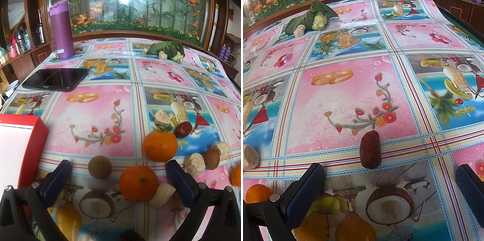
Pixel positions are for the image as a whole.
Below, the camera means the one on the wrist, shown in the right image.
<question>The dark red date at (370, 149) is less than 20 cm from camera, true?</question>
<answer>Yes</answer>
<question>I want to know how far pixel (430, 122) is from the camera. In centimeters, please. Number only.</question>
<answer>13.3</answer>
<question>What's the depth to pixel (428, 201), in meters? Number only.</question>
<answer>0.094</answer>
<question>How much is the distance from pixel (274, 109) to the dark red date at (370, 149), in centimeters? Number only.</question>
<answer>13.6</answer>
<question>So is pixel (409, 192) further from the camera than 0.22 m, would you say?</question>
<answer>No</answer>
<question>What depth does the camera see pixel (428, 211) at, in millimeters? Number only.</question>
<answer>89</answer>
